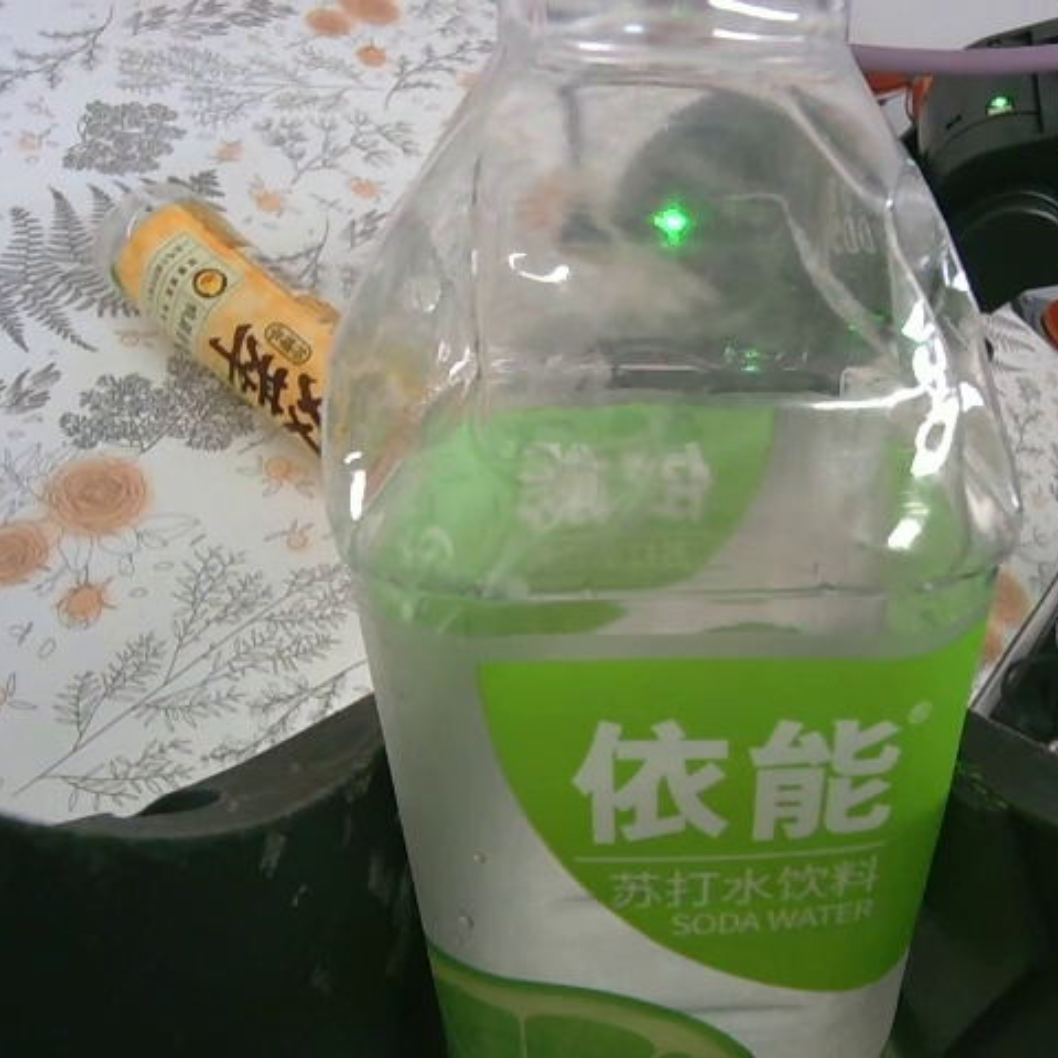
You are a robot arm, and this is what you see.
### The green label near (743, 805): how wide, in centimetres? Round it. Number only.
4

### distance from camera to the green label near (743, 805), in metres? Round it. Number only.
0.07

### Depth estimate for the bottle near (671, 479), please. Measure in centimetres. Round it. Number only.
7

